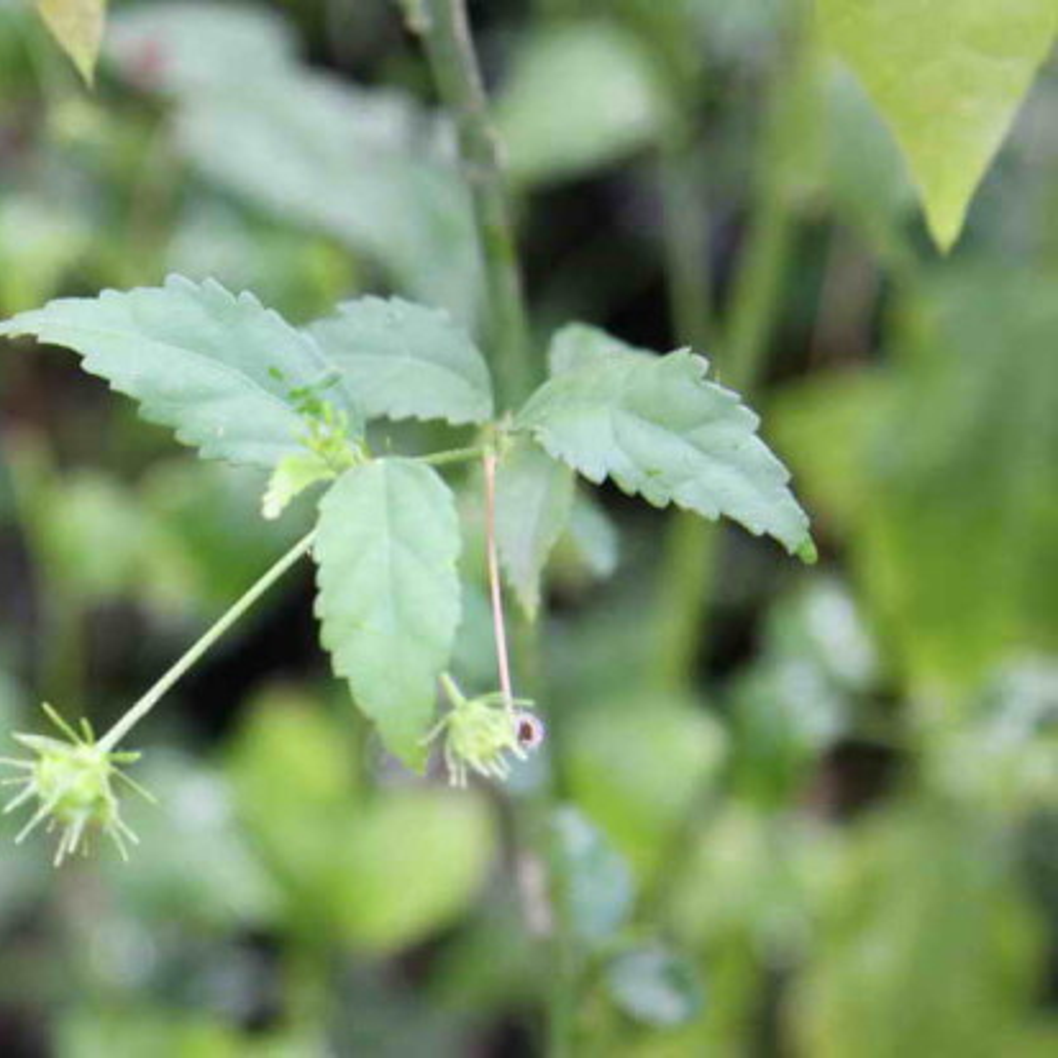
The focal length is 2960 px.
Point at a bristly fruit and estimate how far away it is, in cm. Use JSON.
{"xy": [73, 787], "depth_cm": 29.1}
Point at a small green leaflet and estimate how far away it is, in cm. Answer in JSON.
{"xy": [195, 365], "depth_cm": 30.4}
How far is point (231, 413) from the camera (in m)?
0.304
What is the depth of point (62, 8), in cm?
31.6
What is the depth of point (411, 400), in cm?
33.6
